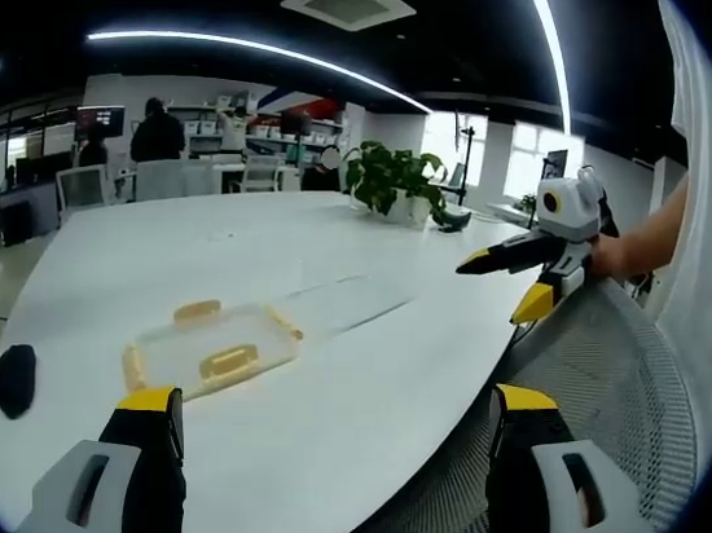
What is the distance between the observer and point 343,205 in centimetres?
118.0

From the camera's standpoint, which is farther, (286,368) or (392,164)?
(392,164)

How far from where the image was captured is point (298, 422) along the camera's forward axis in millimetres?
203

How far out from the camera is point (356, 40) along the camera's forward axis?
3.133 metres

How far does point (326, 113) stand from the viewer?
5884 millimetres

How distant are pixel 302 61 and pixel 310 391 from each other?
218.08 inches

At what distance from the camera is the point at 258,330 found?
1.005 feet

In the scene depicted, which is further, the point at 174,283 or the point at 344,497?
the point at 174,283

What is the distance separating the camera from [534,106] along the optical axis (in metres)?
3.813

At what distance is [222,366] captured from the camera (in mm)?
216

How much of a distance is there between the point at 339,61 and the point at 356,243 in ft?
15.792

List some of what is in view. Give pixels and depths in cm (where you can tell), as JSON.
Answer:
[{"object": "dark mouse", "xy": [12, 379]}, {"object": "white table", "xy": [290, 237], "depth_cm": 66.2}]

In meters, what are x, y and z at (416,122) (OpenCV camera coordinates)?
(1.477, -3.477, 5.884)

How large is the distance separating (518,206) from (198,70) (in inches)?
245.63

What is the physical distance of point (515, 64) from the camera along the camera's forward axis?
9.010 ft

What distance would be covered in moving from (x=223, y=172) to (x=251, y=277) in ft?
10.222

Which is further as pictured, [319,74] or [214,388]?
[319,74]

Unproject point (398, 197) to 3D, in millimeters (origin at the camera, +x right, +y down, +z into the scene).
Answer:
(147, -240, 928)
